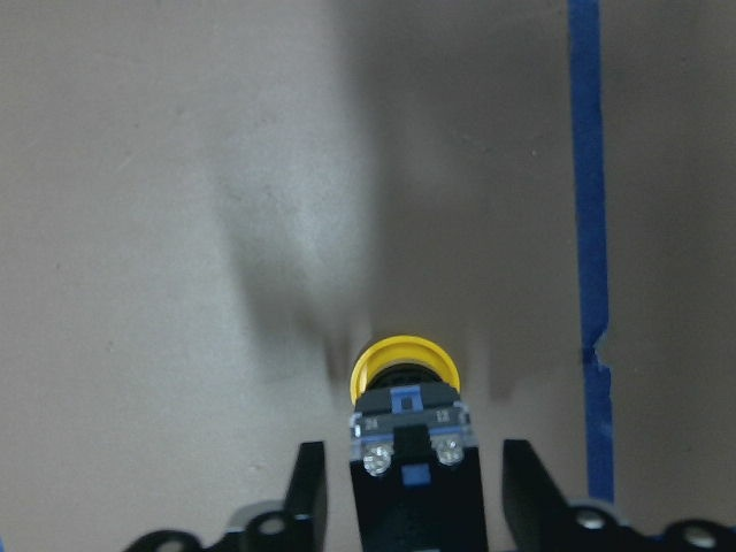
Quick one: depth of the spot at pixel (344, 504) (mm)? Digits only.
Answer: 207
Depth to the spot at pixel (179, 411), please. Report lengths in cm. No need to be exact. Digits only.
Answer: 20
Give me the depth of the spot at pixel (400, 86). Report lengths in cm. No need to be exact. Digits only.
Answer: 17
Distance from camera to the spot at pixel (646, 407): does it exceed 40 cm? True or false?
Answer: False
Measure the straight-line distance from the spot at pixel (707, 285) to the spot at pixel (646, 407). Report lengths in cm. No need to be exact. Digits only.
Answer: 5
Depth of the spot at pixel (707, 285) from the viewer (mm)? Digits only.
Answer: 188
